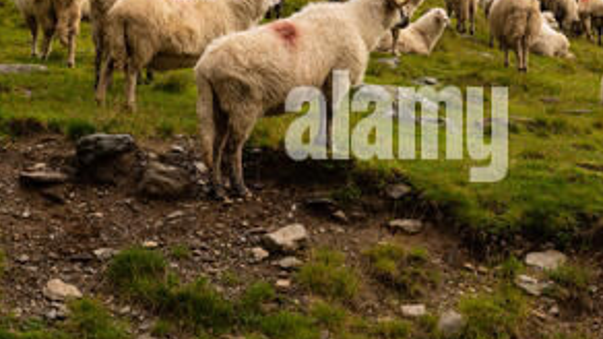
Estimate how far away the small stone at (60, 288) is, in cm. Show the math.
Edge pixels: (45, 282), (80, 297)
Actual size ≈ 38.8 cm
Size in the image = √((80 - 45)² + (297 - 282)²) = 38 px
Focal length ≈ 780 px
Depth = focal length · actual size / size in the image = 780 · 38.8 / 38 = 796.4 cm
